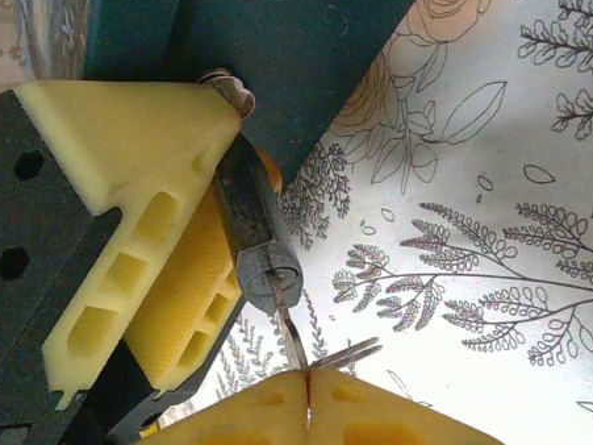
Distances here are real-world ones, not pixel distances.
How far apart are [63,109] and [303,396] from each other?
6.3 cm

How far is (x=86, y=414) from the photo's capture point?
0.115 meters

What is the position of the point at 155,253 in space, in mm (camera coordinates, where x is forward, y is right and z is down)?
(97, -26, 6)

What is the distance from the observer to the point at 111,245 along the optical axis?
0.276 ft

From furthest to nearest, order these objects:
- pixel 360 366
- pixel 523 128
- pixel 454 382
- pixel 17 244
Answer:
pixel 360 366 → pixel 454 382 → pixel 523 128 → pixel 17 244

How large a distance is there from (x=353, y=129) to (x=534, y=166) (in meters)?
0.060

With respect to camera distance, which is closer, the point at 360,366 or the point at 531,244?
the point at 531,244

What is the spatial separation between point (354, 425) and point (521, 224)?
0.060 meters

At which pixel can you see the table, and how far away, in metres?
(560,282), 0.102 metres

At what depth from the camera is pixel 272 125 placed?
0.145m

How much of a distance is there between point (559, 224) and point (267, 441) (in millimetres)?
69

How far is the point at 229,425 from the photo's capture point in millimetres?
72

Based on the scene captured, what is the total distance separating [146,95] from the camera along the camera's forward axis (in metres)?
0.099

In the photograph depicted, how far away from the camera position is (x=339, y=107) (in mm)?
153

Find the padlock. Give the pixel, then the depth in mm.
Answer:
(251,216), 99 mm

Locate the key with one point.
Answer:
[293, 341]

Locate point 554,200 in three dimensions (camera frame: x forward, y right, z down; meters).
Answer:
(0.100, 0.051, -0.004)

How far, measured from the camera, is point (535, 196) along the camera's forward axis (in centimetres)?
10.3

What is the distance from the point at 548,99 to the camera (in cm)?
9.8

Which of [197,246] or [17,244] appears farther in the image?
[197,246]
